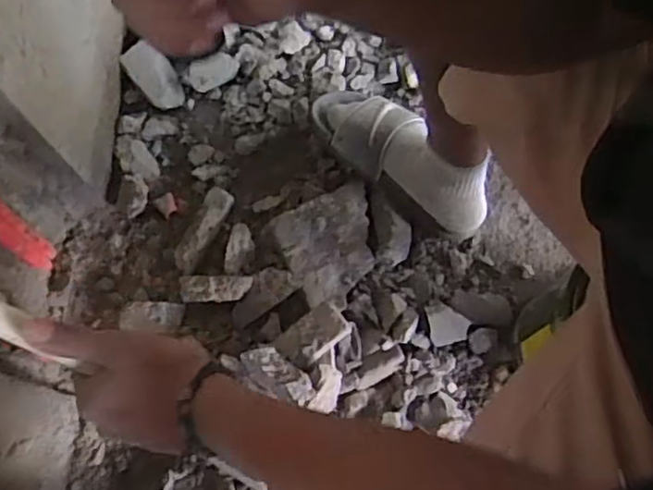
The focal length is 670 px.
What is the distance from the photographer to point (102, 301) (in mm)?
859

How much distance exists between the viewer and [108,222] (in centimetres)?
91.0

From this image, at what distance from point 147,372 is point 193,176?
538 mm

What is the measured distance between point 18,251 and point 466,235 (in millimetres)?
532

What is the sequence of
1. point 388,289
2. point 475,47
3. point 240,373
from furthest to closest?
point 388,289 > point 240,373 > point 475,47

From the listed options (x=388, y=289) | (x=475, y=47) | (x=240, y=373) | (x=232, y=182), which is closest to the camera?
(x=475, y=47)

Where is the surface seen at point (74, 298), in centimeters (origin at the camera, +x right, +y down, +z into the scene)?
(-32.0, 6.8, 85.6)

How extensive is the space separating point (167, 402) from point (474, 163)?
0.472 m

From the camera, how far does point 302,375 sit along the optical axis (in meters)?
0.747

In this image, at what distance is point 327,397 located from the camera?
743 millimetres

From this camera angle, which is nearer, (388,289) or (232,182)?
(388,289)

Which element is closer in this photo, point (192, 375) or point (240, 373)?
point (192, 375)

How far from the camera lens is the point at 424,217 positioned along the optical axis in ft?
2.843

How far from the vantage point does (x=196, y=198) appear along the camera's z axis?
904mm

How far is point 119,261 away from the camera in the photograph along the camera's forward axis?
2.905ft

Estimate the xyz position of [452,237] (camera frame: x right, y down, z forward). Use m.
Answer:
(0.162, -0.010, 0.863)

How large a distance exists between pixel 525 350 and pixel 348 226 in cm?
26.2

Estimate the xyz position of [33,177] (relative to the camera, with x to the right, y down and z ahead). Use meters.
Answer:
(-0.336, -0.077, 0.773)

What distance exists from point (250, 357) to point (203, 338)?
0.366ft

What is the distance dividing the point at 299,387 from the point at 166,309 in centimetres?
21.0

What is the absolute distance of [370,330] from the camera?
80.9 centimetres

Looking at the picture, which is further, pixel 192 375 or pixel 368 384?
pixel 368 384

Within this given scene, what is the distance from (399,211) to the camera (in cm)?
86.7
